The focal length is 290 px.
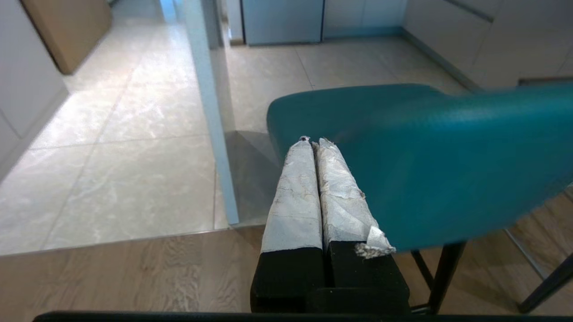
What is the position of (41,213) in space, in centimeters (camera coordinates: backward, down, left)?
(-115.7, 18.9, 99.0)

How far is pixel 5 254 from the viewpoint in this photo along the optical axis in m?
1.025

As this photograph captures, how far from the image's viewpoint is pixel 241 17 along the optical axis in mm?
2220

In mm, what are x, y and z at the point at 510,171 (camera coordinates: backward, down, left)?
(-291, 5, -223)

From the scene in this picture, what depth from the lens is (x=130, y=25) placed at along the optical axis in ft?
8.671

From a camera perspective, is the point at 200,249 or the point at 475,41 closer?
the point at 200,249

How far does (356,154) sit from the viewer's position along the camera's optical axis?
27.3 centimetres

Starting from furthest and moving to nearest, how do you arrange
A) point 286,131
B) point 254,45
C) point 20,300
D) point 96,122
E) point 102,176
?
point 254,45, point 96,122, point 102,176, point 20,300, point 286,131

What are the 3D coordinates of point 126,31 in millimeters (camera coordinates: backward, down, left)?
(-2524, -1174, 1415)

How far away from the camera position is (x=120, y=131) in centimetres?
153.8

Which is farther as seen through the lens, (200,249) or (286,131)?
(200,249)

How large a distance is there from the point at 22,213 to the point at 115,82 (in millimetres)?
1060

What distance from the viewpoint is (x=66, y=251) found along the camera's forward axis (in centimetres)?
103.7

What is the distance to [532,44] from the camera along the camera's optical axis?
140.3cm

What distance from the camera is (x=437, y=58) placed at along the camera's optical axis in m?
2.114

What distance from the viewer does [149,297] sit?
928 millimetres

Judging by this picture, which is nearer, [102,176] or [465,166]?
[465,166]

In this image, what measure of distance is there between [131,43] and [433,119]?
272.2 cm

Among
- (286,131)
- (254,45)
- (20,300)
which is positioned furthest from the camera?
(254,45)

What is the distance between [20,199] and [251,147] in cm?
99.5

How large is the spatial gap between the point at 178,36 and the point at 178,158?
5.129 feet

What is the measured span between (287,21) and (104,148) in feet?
5.254

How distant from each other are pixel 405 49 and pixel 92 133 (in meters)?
2.294
